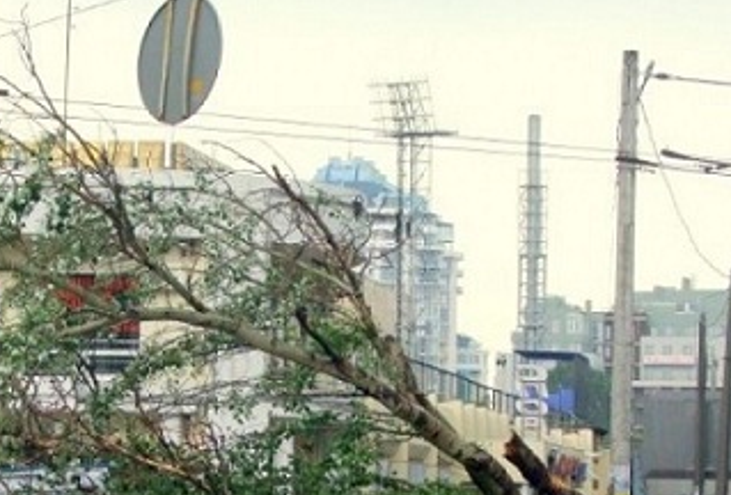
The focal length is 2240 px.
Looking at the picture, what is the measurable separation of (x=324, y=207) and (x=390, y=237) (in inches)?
461

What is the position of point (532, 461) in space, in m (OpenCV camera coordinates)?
(1.67, 2.14, 22.34)

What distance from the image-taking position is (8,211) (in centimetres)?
2084

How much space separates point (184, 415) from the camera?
2222cm

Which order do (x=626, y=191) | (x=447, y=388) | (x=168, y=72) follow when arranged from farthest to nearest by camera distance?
(x=447, y=388), (x=626, y=191), (x=168, y=72)

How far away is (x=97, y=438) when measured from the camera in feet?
68.7

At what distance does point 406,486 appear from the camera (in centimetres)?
2184

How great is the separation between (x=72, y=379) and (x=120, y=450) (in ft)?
2.86

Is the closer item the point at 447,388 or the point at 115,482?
the point at 115,482

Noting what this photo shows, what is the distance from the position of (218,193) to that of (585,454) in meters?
54.2

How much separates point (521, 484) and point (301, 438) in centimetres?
283

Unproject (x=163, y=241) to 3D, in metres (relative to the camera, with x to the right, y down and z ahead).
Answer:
(-1.93, -0.06, 21.37)

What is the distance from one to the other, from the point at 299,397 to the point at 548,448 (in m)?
46.2

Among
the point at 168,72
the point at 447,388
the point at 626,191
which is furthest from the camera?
the point at 447,388

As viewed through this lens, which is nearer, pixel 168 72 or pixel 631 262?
pixel 168 72

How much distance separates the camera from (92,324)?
20.8m

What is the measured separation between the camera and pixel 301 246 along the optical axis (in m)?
21.7

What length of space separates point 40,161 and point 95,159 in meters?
0.63

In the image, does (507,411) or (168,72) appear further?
(507,411)

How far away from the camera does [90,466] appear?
21.1 metres

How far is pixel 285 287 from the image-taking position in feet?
70.8

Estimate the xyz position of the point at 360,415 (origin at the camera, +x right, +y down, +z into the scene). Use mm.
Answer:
(-45, 1677, 22262)

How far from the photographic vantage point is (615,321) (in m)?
32.2
